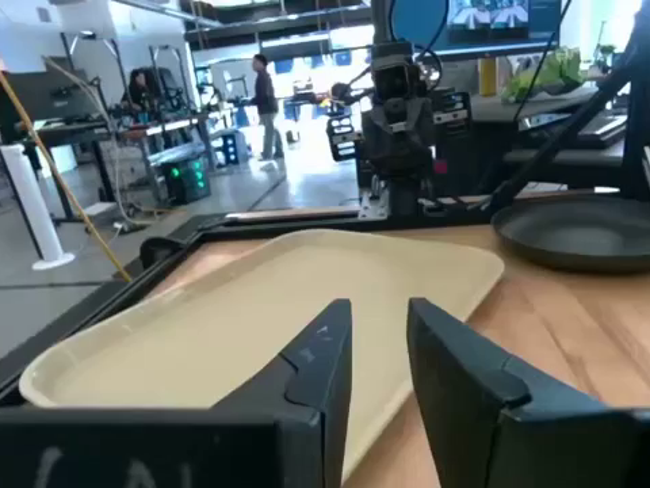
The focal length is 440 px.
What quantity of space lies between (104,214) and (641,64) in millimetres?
5278

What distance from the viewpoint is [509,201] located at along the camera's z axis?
0.732 metres

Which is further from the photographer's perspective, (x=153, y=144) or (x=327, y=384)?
(x=153, y=144)

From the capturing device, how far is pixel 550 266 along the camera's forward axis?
0.538 metres

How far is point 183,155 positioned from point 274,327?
5.404m

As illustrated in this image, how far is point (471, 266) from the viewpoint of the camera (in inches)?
22.13

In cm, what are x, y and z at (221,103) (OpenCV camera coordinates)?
(-134.3, -182.5, 577.5)

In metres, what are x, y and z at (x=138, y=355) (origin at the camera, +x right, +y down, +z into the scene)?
(-0.199, 0.120, 0.475)

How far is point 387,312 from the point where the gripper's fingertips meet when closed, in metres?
0.390

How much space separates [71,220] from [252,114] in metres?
2.559

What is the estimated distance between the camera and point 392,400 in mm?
330

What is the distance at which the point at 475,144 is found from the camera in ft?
3.166

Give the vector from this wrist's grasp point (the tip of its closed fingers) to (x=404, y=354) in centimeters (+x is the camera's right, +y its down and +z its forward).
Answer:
(6.1, 8.4, 30.3)

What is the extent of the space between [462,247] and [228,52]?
587.9 centimetres

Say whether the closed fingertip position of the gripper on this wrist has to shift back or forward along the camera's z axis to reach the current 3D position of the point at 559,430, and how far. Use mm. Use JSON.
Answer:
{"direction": "back", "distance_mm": 64}

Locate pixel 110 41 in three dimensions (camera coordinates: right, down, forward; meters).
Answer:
(-2.488, -2.351, 5.170)

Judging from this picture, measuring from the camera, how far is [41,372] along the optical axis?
1.427ft

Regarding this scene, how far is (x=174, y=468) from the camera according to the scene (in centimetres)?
3.6

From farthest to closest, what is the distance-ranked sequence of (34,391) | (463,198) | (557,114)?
(557,114)
(463,198)
(34,391)

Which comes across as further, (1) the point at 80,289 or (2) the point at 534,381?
(1) the point at 80,289

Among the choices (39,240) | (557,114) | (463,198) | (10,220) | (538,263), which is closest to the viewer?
(538,263)

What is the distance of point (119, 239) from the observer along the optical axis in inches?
163.18

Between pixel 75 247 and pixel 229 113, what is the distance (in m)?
2.766

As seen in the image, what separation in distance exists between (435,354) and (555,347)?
36.6cm

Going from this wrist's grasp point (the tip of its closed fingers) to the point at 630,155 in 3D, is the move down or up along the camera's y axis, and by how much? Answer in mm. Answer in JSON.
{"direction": "up", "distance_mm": 158}

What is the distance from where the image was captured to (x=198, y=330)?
514 millimetres

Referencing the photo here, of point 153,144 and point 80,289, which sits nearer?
point 80,289
